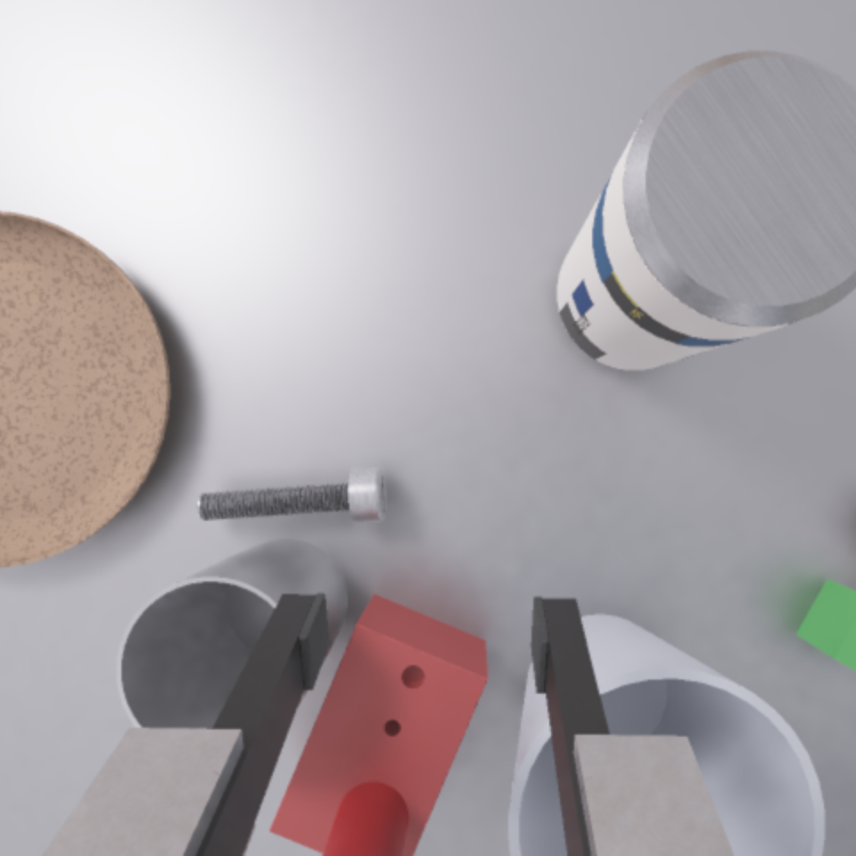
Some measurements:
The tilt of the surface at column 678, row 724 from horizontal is 81 deg.
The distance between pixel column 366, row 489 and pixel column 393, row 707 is 3 inches.
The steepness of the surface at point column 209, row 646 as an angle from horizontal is 88 deg.
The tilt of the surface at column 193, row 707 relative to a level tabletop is 89 deg.
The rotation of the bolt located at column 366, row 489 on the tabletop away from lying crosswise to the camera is 4 deg.
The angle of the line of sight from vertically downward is 4 deg.
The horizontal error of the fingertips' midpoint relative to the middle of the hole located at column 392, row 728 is 3 inches.
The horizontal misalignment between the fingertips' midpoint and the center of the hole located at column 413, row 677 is 2 inches.
